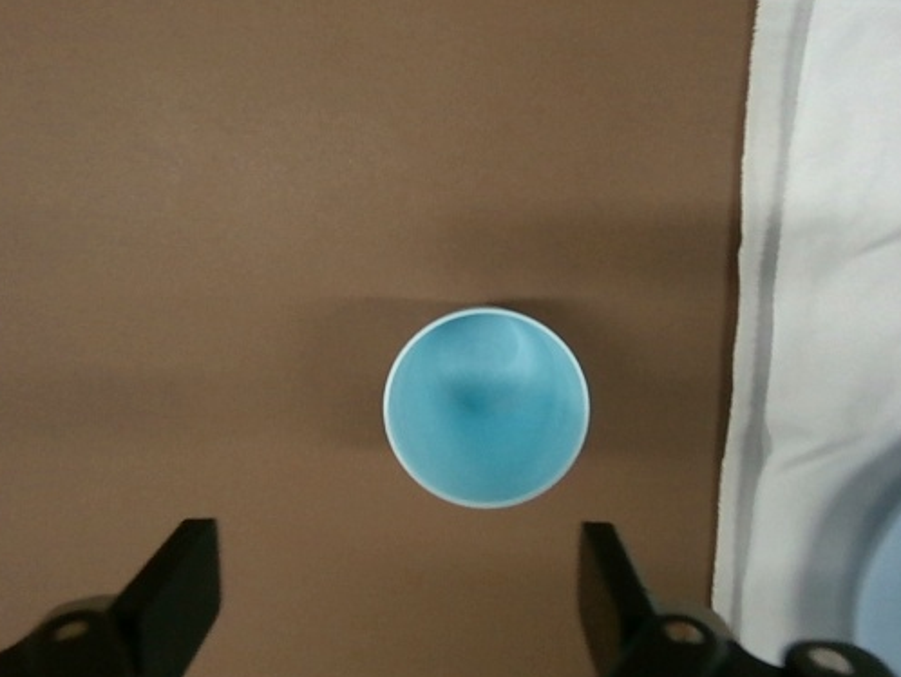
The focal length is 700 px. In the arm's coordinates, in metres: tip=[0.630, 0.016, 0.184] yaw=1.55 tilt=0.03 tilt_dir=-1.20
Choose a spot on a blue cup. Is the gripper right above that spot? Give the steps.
Blue cup: pixel (489, 406)
Spot straight below the gripper: (428, 411)
Offset right in the picture ≈ 0.028 m
Offset up in the picture ≈ -0.003 m
Picture right, in the arm's axes = (cos(yaw), sin(yaw)) = (cos(1.55), sin(1.55)) = (0.021, 1.000)
Picture up, in the arm's axes = (-sin(yaw), cos(yaw)) = (-1.000, 0.021)
Move = offset right × picture right + offset up × picture up = 0.028 × (0.021, 1.000) + (-0.003) × (-1.000, 0.021) = (0.004, 0.028) m
New position = tip + move = (0.630, 0.016) + (0.004, 0.028) = (0.634, 0.044) m
Distance to move = √(0.004² + 0.028²) = 0.028 m
Lined up (within 0.02 m)? 0.028 ≥ 0.02, so no
